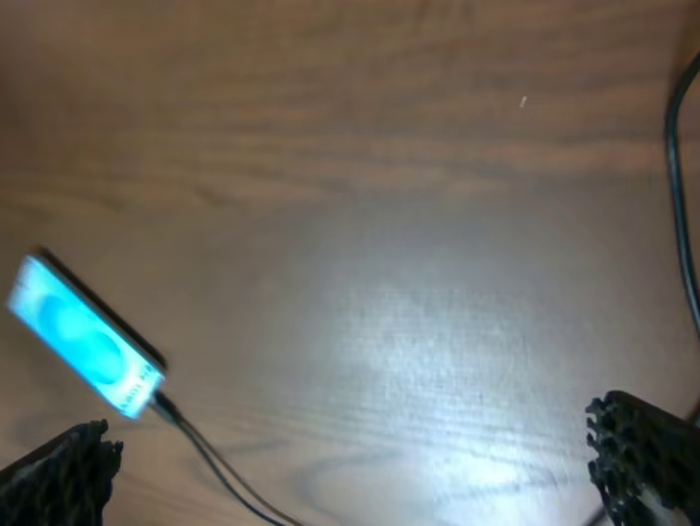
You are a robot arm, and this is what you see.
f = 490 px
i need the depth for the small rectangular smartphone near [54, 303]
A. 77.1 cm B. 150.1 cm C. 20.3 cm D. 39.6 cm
D
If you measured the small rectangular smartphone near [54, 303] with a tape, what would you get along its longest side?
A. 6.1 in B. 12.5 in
A
